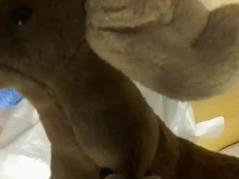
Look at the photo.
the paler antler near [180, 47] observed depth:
13 centimeters
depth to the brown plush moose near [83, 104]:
14 centimeters
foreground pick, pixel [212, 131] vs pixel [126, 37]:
Pixel [126, 37]
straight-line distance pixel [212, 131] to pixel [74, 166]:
29 centimeters
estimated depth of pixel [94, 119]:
14 centimeters
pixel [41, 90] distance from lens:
14 centimeters
